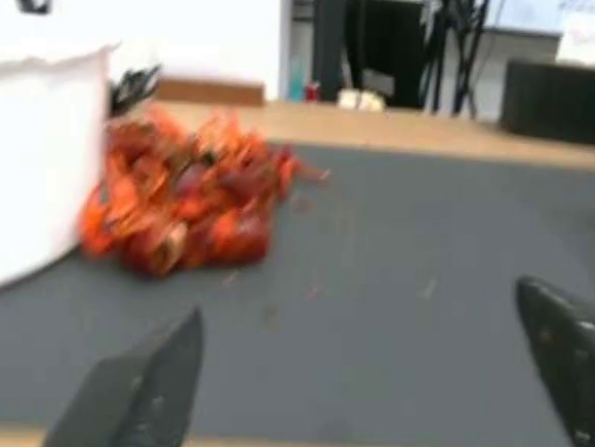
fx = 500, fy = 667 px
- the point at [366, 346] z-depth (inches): 9.5
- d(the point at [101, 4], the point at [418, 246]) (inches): 23.3
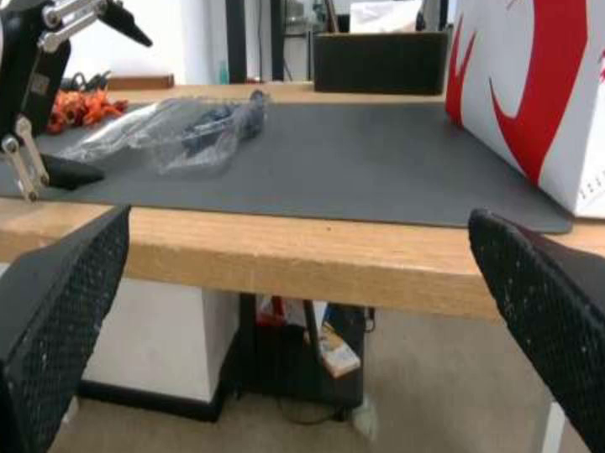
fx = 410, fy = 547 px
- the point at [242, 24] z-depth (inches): 40.2
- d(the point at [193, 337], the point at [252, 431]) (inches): 10.5
